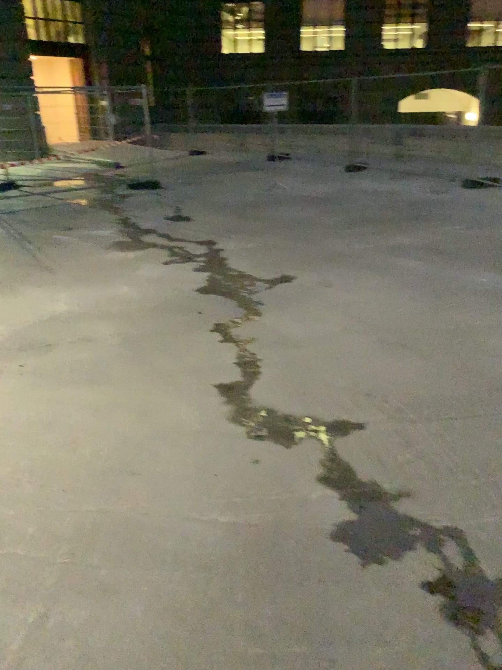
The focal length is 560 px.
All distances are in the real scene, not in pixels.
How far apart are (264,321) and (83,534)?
2.33m

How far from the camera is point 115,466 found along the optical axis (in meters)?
2.46

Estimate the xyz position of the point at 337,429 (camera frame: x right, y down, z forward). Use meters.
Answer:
(0.43, 0.50, 2.71)

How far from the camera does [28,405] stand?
118 inches

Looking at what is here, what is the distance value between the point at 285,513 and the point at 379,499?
1.26 feet

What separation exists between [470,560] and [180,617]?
99cm

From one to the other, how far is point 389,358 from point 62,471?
2.03 m

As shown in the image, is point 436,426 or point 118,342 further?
point 118,342

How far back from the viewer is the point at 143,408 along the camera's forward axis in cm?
294

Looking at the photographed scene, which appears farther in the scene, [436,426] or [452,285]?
[452,285]

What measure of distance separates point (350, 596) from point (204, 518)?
0.62m

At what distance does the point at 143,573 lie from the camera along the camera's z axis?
6.16 ft

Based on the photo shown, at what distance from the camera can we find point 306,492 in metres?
2.26

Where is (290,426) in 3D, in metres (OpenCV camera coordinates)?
(0.20, 0.49, 2.75)

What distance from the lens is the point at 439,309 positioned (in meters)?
4.30

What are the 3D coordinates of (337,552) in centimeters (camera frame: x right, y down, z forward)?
(31, 79, 195)

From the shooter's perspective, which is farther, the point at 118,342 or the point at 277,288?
the point at 277,288

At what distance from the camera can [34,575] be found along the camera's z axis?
187 centimetres

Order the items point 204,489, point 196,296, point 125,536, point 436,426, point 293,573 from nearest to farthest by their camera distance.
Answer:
point 293,573 < point 125,536 < point 204,489 < point 436,426 < point 196,296

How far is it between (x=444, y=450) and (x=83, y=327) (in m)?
2.68

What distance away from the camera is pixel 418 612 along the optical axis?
1712 millimetres

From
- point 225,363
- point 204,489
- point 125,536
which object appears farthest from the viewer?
point 225,363

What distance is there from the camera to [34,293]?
4.86 meters
